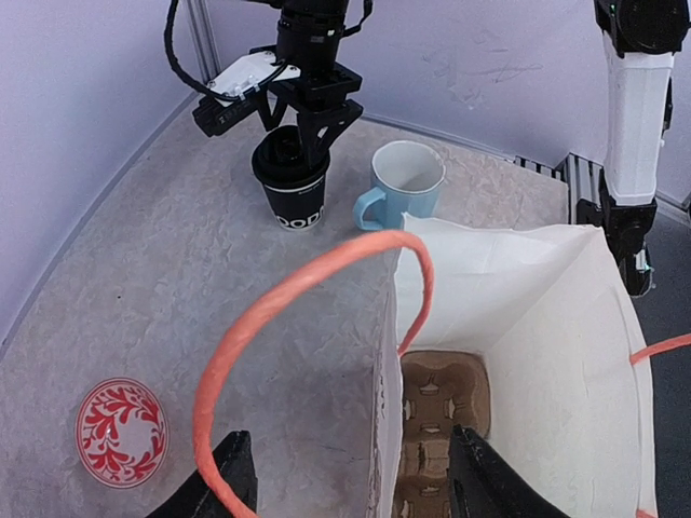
If you cropped inward from the left edge of this photo, which would be cut off first, the light-blue mug or the red-patterned white disc?
The red-patterned white disc

If the red-patterned white disc drifted to the right in the image, would it gain clearance from the light-blue mug?
No

Which has less clearance from the photo's bottom edge, the red-patterned white disc or the light-blue mug?
The red-patterned white disc

Plotting raw top-origin pixel (x, y) centers on a standard y-up chart, which point sits nearer the chart's top, the light-blue mug or the red-patterned white disc?
The red-patterned white disc

